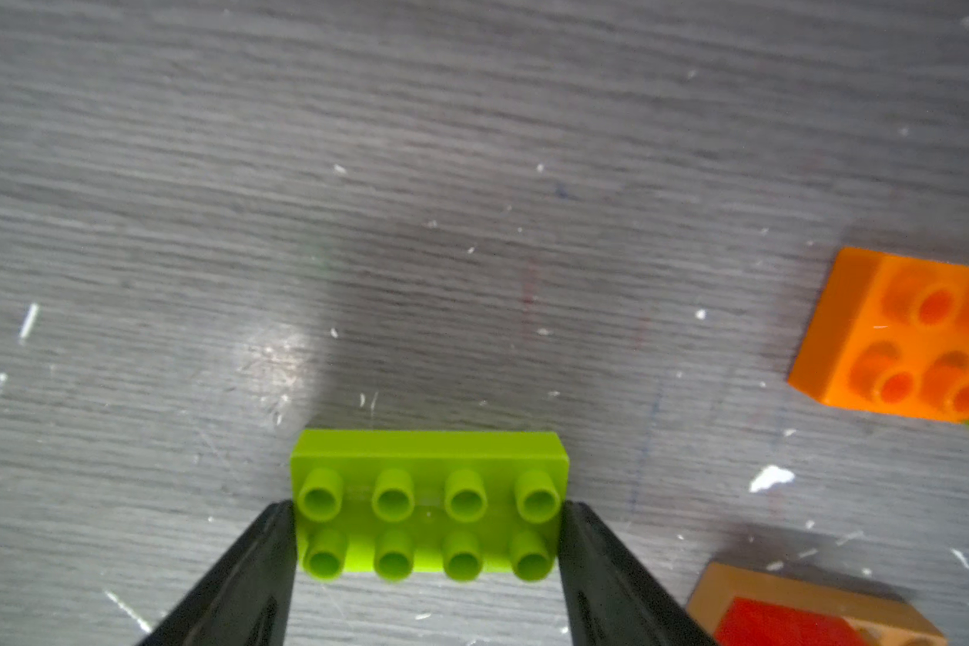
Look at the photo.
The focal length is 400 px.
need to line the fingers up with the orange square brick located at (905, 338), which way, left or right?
Right
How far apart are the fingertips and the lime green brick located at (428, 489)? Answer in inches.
About 0.5 inches
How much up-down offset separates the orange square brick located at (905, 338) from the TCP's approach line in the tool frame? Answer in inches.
Up: 1.8 inches
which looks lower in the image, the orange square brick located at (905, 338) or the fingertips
The fingertips
